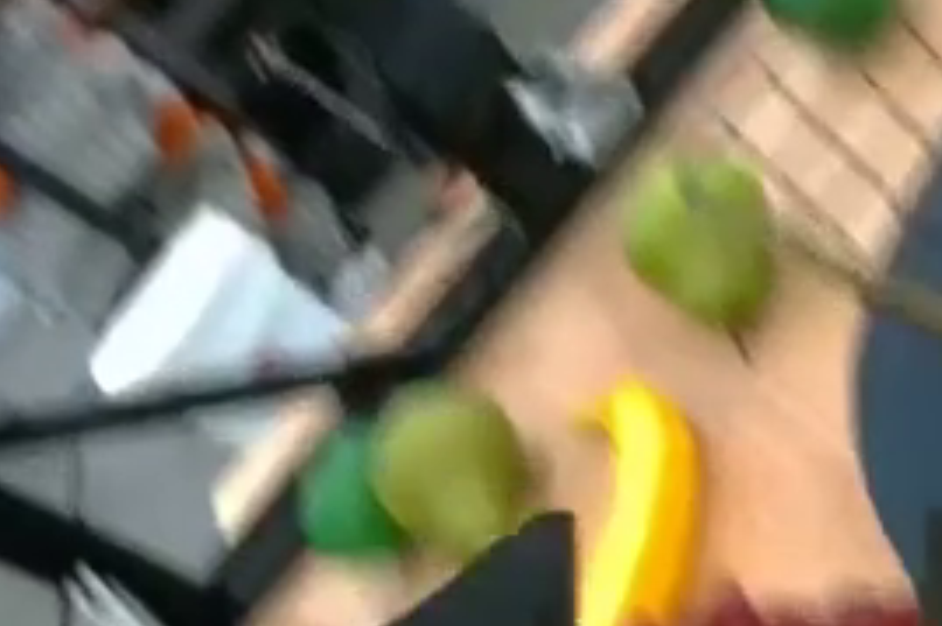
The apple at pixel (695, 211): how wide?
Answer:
Maybe 71 millimeters.
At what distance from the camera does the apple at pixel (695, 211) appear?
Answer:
It's roughly 535 millimeters from the lens.
